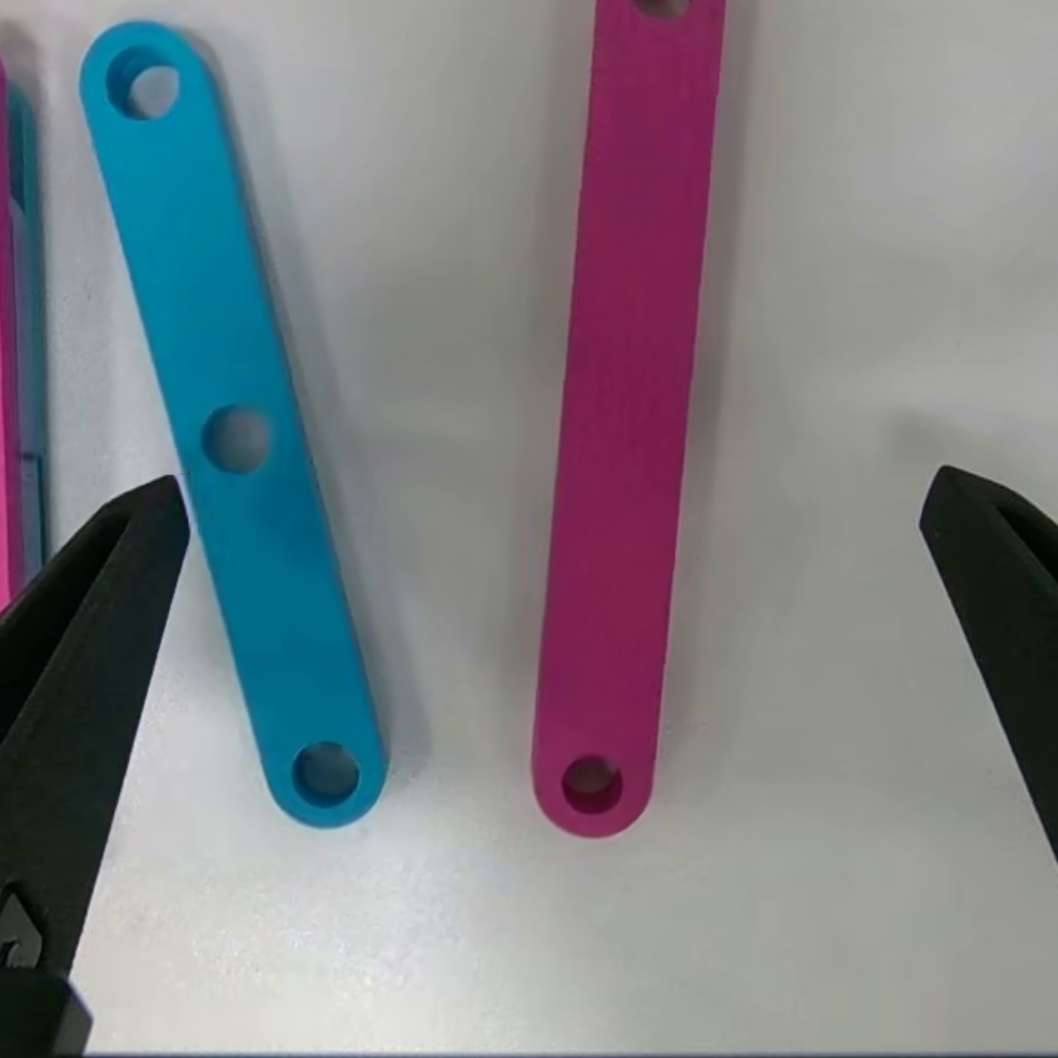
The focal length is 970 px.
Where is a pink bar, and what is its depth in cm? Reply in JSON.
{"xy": [655, 54], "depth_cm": 13.1}
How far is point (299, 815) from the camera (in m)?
0.143
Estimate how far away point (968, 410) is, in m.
0.141
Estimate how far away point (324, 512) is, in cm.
14.0
